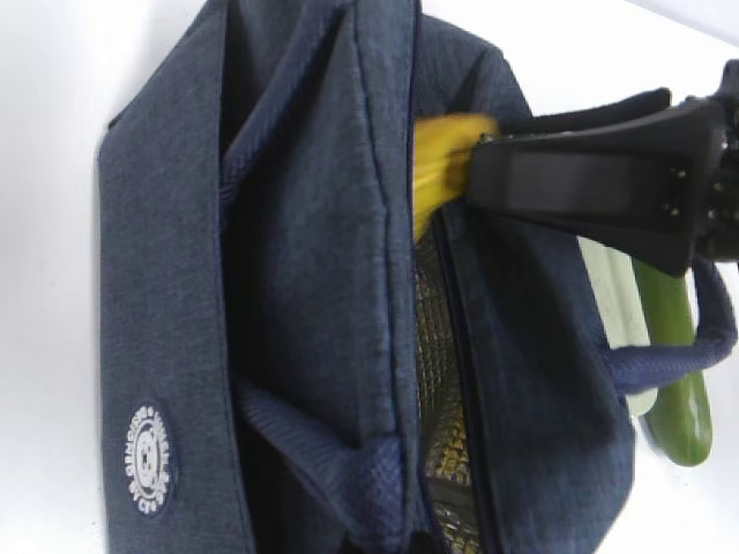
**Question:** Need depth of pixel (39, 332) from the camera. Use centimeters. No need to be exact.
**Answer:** 29 cm from the camera.

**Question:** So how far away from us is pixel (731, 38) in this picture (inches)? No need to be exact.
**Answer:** The camera is 25 in from pixel (731, 38).

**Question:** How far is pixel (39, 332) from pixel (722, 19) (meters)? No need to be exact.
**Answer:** 0.69 m

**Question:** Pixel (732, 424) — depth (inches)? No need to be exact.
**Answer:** Looks like 20 in.

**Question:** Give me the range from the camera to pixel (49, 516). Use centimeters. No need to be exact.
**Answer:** The depth is 28 cm.

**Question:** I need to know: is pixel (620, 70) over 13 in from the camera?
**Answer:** Yep

